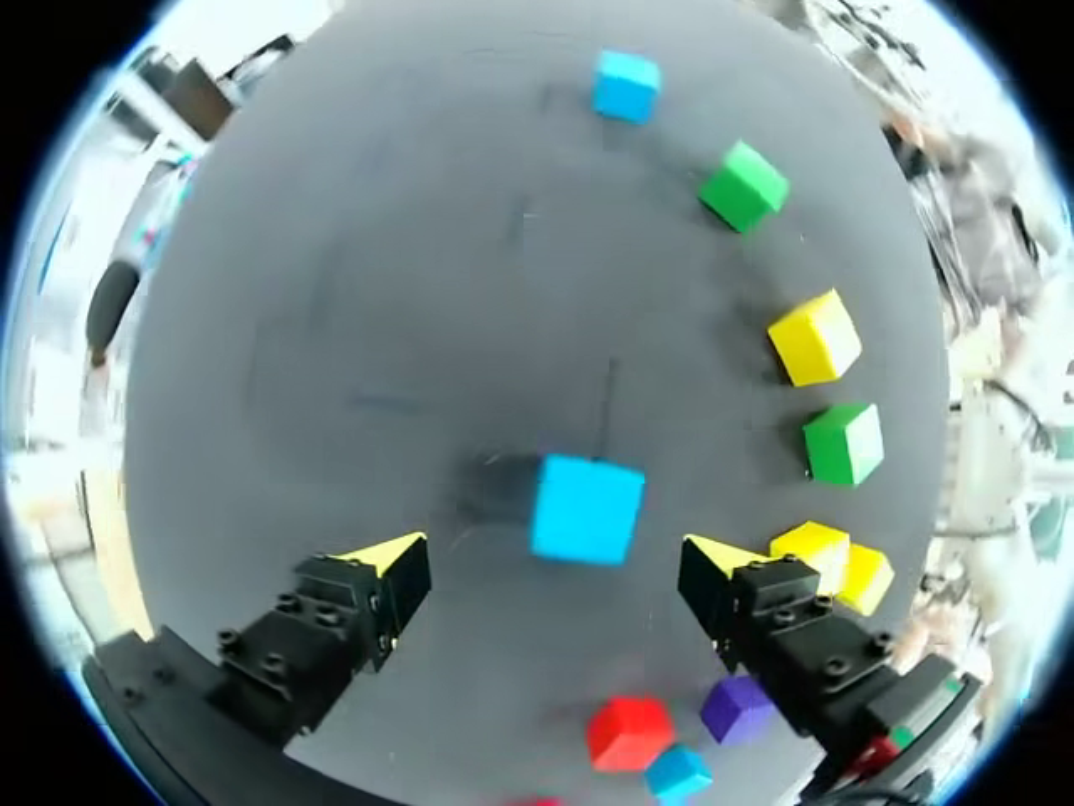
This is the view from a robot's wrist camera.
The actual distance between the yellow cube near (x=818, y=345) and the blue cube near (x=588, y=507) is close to 12 cm.
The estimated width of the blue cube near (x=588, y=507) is 3 cm.
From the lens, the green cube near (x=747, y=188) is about 12 cm away.
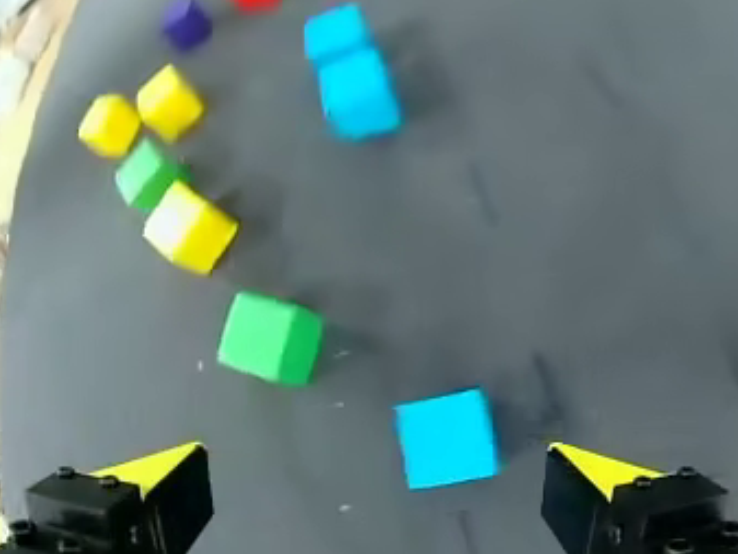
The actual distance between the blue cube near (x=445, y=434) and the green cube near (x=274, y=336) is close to 7 cm.
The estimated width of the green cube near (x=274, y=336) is 4 cm.
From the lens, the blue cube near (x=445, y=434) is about 15 cm away.
